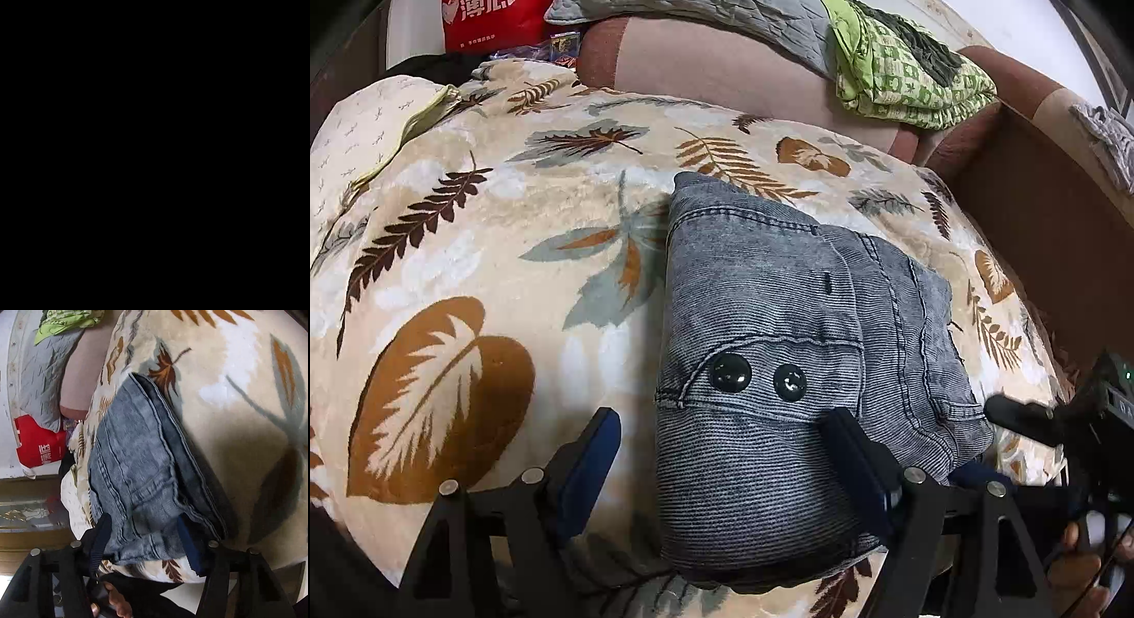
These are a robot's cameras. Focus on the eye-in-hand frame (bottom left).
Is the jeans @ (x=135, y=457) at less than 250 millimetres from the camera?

yes

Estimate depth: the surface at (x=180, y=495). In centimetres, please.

11 centimetres from the camera.

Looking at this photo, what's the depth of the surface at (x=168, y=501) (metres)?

Depth: 0.12 metres.

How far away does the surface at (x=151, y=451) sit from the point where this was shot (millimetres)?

Close to 134 millimetres.

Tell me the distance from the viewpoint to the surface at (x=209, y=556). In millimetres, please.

I'd estimate 66 millimetres.

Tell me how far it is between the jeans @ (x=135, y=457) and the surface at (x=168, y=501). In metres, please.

About 0.06 metres, straight-line.

